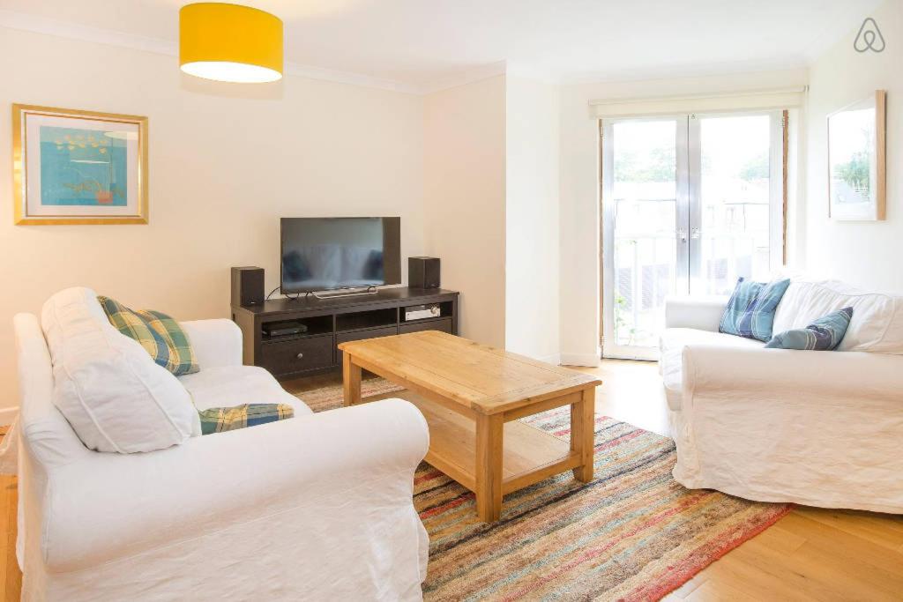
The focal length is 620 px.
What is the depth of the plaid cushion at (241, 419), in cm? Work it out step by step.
Edges: (200, 423), (292, 408)
Actual size ≈ 26.0 cm
Size in pixels = sqrt((292 - 200)^2 + (423 - 408)^2) = 93 px
Depth = focal length * actual size / size in pixels = 620 * 26.0 / 93 = 173.3 cm
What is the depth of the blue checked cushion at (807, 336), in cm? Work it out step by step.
Edges: (765, 347), (852, 312)
Actual size ≈ 39.6 cm
Size in pixels = sqrt((852 - 765)^2 + (347 - 312)^2) = 94 px
Depth = focal length * actual size / size in pixels = 620 * 39.6 / 94 = 261.2 cm
